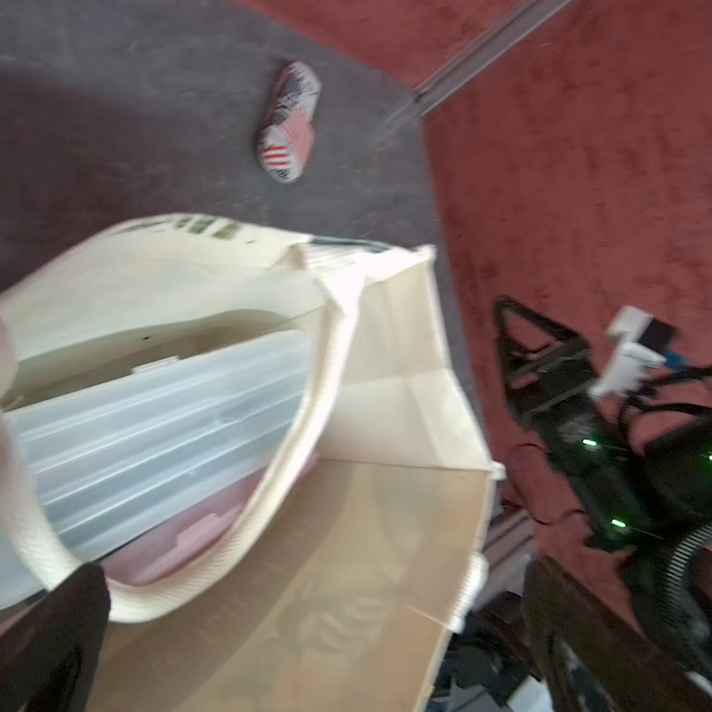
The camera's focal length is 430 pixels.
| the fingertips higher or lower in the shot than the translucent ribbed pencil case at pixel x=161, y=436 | lower |
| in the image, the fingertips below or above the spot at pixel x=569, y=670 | above |
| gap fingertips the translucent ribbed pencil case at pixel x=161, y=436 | 16.2 centimetres |
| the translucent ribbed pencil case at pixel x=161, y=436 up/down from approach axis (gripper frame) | 6.1 centimetres down |
